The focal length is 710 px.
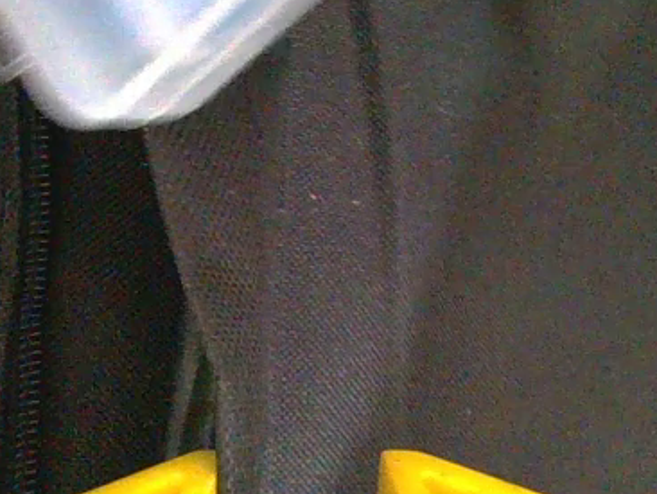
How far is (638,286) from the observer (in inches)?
7.87

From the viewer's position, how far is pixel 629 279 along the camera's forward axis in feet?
0.654

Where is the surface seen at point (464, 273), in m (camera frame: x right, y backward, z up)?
(0.033, -0.173, -0.006)

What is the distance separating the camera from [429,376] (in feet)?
0.531

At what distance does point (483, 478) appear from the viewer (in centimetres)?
8.3

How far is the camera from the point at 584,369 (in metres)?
0.186

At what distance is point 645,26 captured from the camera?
0.219 meters

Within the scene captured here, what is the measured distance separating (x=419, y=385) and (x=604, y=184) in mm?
86

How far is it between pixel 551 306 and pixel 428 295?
40 mm

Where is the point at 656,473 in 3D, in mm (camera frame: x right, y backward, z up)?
(86, -190, -59)

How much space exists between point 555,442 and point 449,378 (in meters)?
0.035

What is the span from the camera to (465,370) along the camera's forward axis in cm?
16.8

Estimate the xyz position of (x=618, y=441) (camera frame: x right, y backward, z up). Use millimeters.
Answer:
(74, -186, -50)

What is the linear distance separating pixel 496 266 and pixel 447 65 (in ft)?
0.174

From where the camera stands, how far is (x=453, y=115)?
0.590ft

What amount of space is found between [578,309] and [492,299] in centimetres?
2.8

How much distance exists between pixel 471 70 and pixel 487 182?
0.030 metres

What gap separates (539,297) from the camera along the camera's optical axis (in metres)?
0.184
